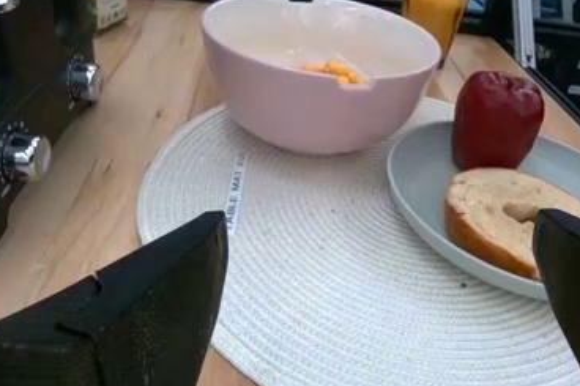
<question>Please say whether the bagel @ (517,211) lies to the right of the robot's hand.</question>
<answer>Yes</answer>
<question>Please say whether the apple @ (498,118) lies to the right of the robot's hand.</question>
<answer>Yes</answer>
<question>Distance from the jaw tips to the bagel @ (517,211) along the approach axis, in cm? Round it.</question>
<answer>22 cm</answer>
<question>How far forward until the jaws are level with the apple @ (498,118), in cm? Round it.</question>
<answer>26 cm</answer>
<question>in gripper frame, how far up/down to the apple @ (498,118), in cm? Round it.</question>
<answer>Down: 5 cm</answer>
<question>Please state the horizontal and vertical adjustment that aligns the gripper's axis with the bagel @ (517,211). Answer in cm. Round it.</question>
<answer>Right: 11 cm, down: 11 cm</answer>
